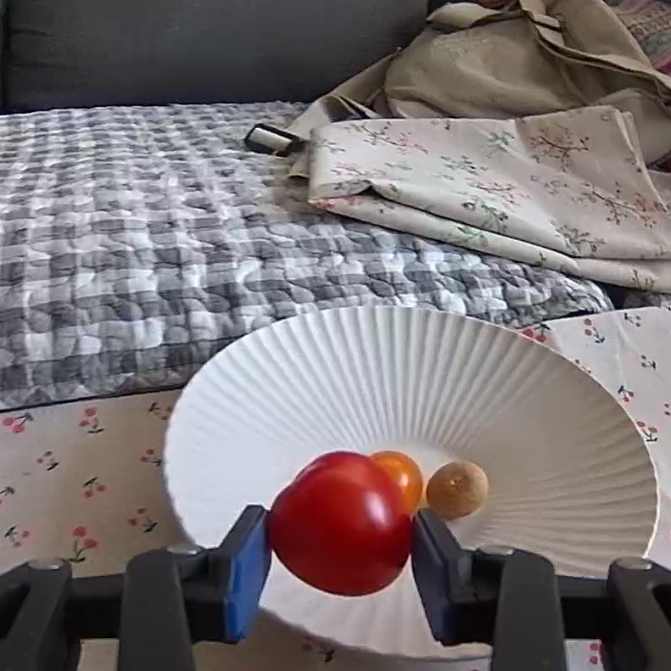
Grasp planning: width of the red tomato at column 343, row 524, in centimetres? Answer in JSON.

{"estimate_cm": 3.4}

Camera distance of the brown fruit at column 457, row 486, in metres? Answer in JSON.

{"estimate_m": 0.272}

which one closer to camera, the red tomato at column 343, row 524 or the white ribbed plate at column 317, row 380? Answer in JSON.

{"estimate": "red tomato"}

